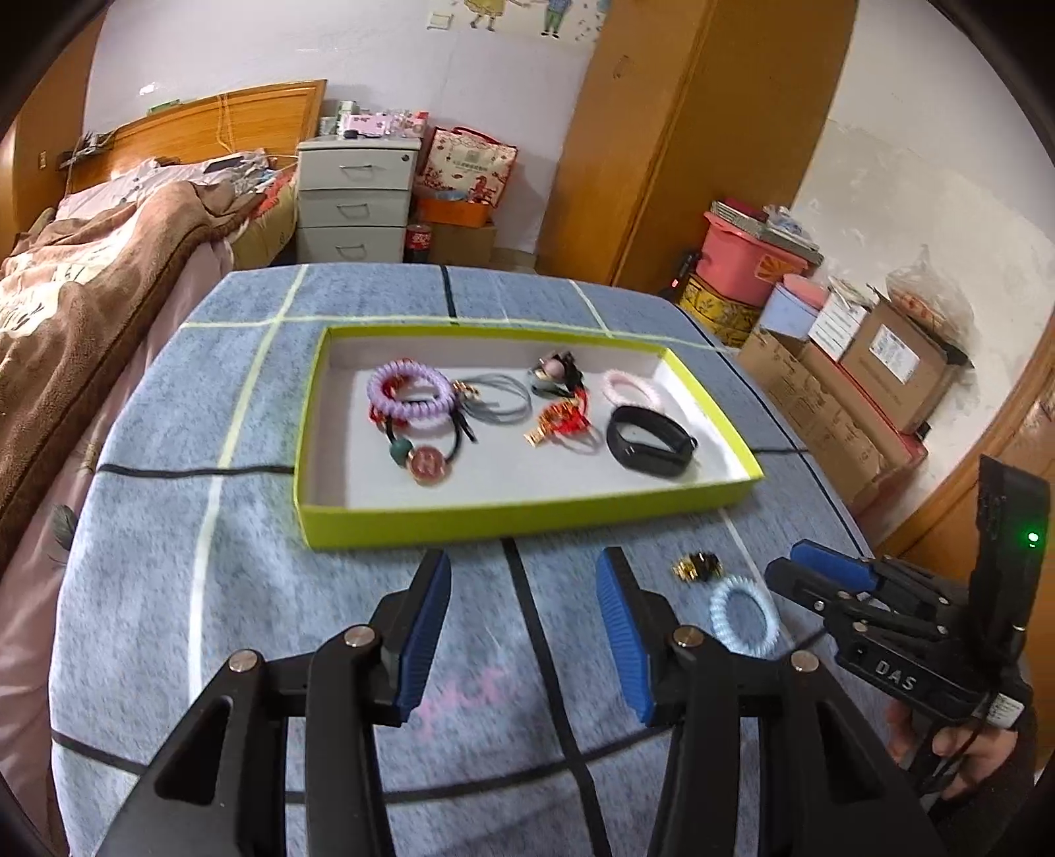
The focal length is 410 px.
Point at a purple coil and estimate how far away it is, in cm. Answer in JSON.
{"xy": [415, 370], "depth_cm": 24.9}
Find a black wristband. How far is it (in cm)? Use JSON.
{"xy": [632, 453], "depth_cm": 24.5}
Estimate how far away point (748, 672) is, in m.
0.067
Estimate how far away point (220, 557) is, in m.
0.148
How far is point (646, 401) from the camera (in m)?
0.315
